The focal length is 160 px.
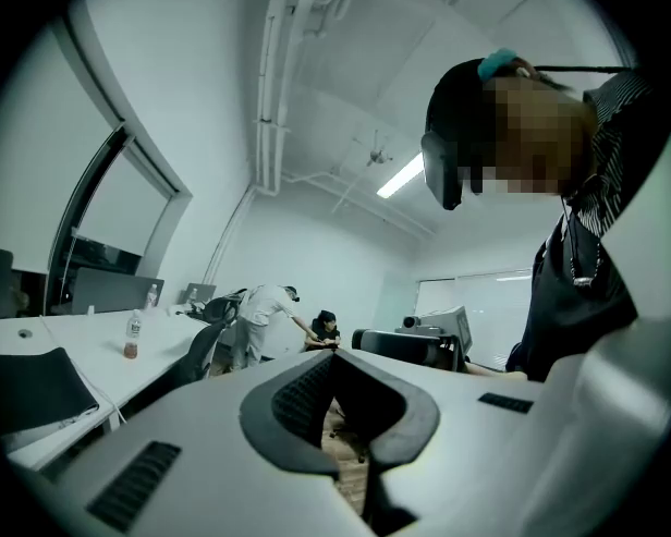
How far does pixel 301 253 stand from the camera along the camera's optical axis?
246.3cm

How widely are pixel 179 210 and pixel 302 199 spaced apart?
186.2 centimetres

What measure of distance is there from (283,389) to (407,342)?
0.139 meters

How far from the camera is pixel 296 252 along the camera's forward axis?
8.012ft

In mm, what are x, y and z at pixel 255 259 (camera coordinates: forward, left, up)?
(2209, 1139, 128)

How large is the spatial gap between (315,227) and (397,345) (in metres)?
2.575

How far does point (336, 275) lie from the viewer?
8.612 feet

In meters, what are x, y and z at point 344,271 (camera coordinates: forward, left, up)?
(2.688, -0.151, -0.053)

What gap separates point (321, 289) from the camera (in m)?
2.516

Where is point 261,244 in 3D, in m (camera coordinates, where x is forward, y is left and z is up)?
(2.266, 1.066, 0.353)

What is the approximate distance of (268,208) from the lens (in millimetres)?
2362

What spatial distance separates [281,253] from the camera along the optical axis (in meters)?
2.356

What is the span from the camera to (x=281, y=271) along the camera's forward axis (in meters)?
2.326

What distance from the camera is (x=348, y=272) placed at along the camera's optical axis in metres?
2.703

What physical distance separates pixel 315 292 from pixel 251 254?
109.9 cm

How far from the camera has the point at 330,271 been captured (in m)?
2.598

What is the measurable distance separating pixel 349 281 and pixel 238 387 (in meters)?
2.655
